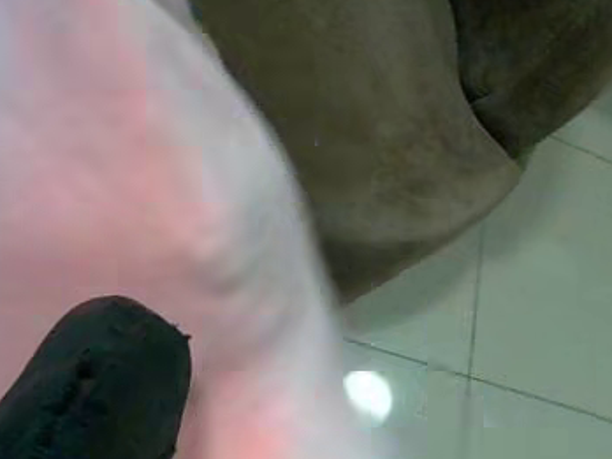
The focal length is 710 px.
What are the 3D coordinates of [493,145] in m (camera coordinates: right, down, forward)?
(0.215, -0.097, 0.813)

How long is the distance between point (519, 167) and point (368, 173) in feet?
0.818

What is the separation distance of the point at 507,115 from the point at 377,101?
16.0 centimetres

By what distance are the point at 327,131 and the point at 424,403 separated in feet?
1.629

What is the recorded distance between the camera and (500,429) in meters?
1.041

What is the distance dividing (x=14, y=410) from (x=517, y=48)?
2.463 feet

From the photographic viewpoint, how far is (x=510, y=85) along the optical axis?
76.5 cm

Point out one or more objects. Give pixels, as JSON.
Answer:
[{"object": "pillow", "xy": [36, 250]}]

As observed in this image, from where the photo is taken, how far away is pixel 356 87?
730 mm

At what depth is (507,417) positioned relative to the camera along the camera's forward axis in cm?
105.3

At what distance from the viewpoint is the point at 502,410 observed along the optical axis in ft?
3.468

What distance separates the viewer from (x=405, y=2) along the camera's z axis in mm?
832

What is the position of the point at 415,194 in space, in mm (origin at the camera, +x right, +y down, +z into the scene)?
(115, -36, 742)

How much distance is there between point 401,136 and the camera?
0.742m

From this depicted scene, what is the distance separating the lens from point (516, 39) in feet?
2.450
